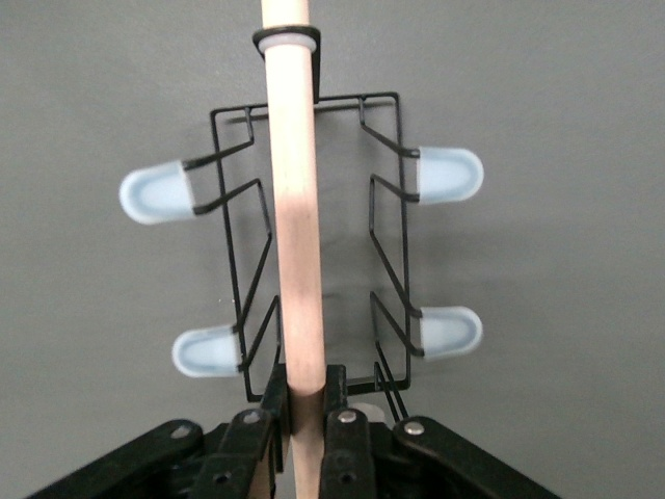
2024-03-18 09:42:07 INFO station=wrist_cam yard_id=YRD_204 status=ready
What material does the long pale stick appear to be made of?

The stick appears to be made of wood.

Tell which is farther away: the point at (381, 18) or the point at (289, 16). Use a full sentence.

Measured from the camera, the farther of the point at (381, 18) and the point at (289, 16) is the point at (381, 18).

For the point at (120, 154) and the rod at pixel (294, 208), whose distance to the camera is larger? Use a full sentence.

Measured from the camera, the farther of the point at (120, 154) and the rod at pixel (294, 208) is the point at (120, 154).

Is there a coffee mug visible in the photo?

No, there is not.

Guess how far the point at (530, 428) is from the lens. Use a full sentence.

The camera's distance to the point at (530, 428) comes out to 14.2 inches.

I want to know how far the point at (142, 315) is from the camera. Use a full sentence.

Measured from the camera, the point at (142, 315) is 13.0 inches away.

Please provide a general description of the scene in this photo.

A black gripper at the bottom of the view holds a pale, straight stick that extends up past the top edge. Behind the stick is a black wire frame with four translucent, whitish rounded tips projecting from its sides. The background is a plain grey surface.

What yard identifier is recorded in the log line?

YRD_204

